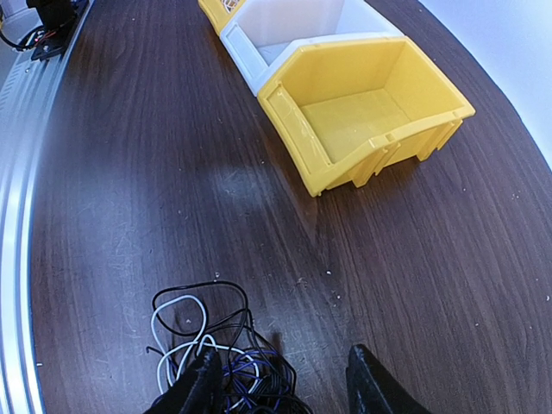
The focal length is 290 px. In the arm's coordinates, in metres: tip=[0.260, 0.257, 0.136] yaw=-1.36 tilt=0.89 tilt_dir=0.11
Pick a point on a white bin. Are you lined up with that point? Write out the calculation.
White bin: at (267, 30)
Spot straight below the gripper: (265, 353)
Offset right in the picture ≈ -0.005 m
Offset up in the picture ≈ 0.352 m
Picture right, in the arm's axes = (cos(yaw), sin(yaw)) = (cos(-1.36), sin(-1.36)) = (0.209, -0.978)
Picture up, in the arm's axes = (-sin(yaw), cos(yaw)) = (0.978, 0.209)
Move = offset right × picture right + offset up × picture up = -0.005 × (0.209, -0.978) + 0.352 × (0.978, 0.209) = (0.343, 0.078) m
New position = tip + move = (0.260, 0.257) + (0.343, 0.078) = (0.603, 0.335) m
Distance to move = √(0.343² + 0.078²) = 0.352 m
Lined up (within 0.02 m)? 0.352 ≥ 0.02, so no
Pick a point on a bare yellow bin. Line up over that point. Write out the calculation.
Bare yellow bin: at (357, 107)
Spot straight below the gripper: (265, 353)
Offset right in the picture ≈ 0.102 m
Offset up in the picture ≈ 0.247 m
Picture right, in the arm's axes = (cos(yaw), sin(yaw)) = (cos(-1.36), sin(-1.36)) = (0.209, -0.978)
Picture up, in the arm's axes = (-sin(yaw), cos(yaw)) = (0.978, 0.209)
Move = offset right × picture right + offset up × picture up = 0.102 × (0.209, -0.978) + 0.247 × (0.978, 0.209) = (0.263, -0.048) m
New position = tip + move = (0.260, 0.257) + (0.263, -0.048) = (0.523, 0.209) m
Distance to move = √(0.263² + (-0.048)²) = 0.267 m
Lined up before moving (within 0.02 m)? 0.267 ≥ 0.02, so no
